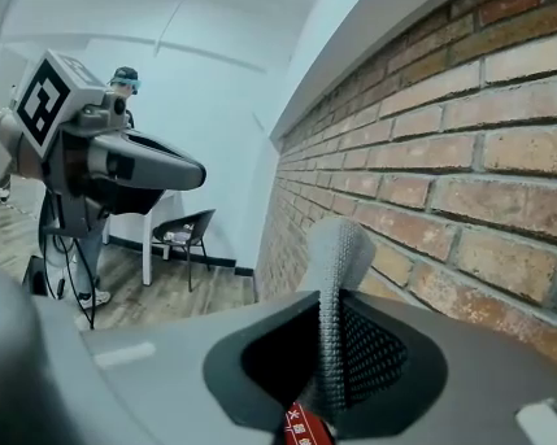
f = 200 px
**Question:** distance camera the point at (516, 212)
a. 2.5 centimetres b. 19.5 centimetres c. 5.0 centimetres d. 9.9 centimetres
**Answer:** d. 9.9 centimetres

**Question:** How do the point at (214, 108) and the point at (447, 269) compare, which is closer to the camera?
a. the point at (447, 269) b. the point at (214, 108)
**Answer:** a. the point at (447, 269)

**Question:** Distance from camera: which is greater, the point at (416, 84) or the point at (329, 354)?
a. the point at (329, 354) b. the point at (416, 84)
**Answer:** b. the point at (416, 84)

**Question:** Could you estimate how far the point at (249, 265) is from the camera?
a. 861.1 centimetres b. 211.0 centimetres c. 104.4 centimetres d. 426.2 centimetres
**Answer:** b. 211.0 centimetres

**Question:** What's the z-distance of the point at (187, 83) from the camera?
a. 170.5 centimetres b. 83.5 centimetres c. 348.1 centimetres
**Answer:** a. 170.5 centimetres

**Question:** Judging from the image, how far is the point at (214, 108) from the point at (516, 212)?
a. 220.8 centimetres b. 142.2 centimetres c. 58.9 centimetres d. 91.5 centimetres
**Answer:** a. 220.8 centimetres

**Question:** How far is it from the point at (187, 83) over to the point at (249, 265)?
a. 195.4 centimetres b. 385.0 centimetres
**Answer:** a. 195.4 centimetres

